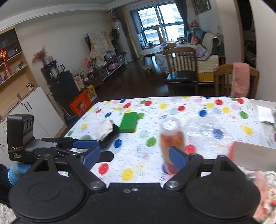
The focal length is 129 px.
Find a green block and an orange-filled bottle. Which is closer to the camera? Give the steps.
Green block: pixel (129, 121), depth: about 55.9 cm
Orange-filled bottle: pixel (171, 139), depth: about 26.5 cm
Comparison: 26.5 < 55.9
Answer: orange-filled bottle
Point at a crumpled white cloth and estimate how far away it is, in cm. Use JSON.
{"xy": [104, 130], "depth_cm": 52.4}
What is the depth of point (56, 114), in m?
2.012
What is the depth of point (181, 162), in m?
0.107
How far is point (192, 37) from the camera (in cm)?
263.3
